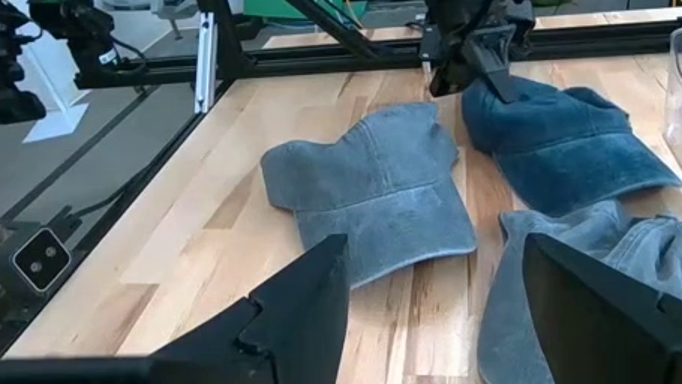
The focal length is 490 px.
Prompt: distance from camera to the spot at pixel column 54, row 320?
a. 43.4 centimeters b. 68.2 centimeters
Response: a. 43.4 centimeters

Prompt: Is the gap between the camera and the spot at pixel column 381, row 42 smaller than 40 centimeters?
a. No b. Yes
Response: a. No

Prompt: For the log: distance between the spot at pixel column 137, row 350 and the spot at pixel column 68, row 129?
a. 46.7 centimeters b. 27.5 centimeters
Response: a. 46.7 centimeters

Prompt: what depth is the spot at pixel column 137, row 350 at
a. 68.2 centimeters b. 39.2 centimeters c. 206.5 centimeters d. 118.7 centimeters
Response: b. 39.2 centimeters

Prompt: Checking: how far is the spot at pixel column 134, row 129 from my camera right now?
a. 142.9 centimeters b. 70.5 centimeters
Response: b. 70.5 centimeters

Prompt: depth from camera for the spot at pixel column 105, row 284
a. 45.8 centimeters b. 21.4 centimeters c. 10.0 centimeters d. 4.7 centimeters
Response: a. 45.8 centimeters

